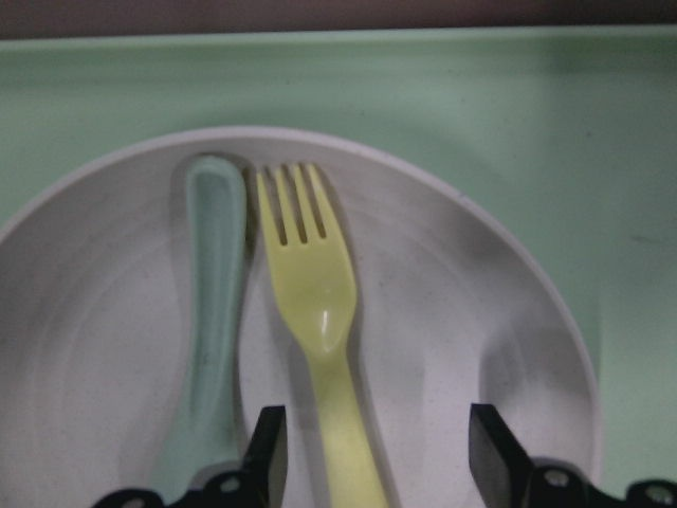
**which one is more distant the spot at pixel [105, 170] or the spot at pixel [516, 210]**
the spot at pixel [516, 210]

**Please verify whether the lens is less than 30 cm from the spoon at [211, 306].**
yes

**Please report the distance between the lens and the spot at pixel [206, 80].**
14.6 cm

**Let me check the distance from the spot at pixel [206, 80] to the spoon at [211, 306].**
6.8 cm

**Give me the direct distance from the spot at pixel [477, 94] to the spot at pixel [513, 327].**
7.2 cm

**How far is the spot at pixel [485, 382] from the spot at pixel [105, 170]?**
13.1 cm

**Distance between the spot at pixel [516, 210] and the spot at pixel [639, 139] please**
4.3 cm

